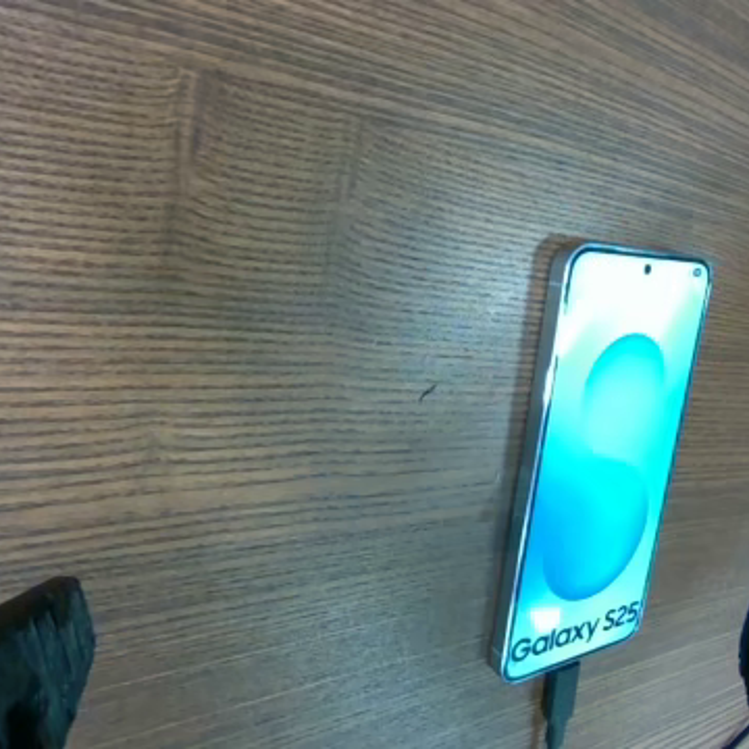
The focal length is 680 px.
the phone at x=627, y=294 left-right relation to gripper: right
fingertip plane to the phone (centimetres): 12.6
